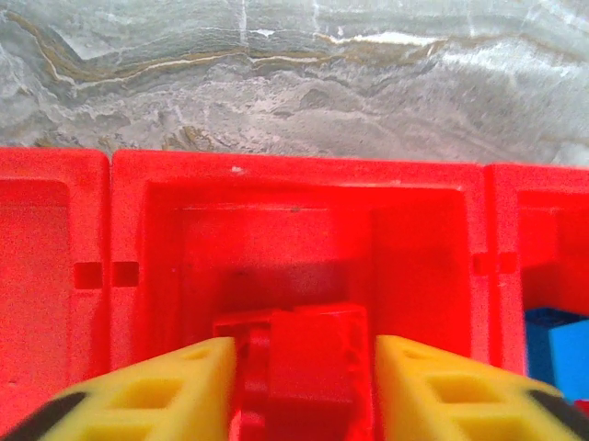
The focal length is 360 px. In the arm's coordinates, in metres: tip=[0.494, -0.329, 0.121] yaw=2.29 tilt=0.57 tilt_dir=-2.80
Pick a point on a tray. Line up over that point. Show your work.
Tray: at (294, 169)
Where the gripper would land: (265, 308)
Error right in the image ≈ 0.000 m
Error up in the image ≈ 0.052 m
Image right, in the arm's axes = (cos(yaw), sin(yaw)) = (cos(2.29), sin(2.29)) = (-0.659, 0.752)
Image up, in the arm's axes = (-sin(yaw), cos(yaw)) = (-0.752, -0.659)
Move = error right · image right + error up · image up = 0.000 · (-0.659, 0.752) + 0.052 · (-0.752, -0.659) = (-0.039, -0.034) m
Goal = tip + move = (0.494, -0.329) + (-0.039, -0.034) = (0.455, -0.363) m
Distance to move = √((-0.039)² + (-0.034)²) = 0.052 m
Lined up already (within 0.02 m)? 0.052 ≥ 0.02, so no
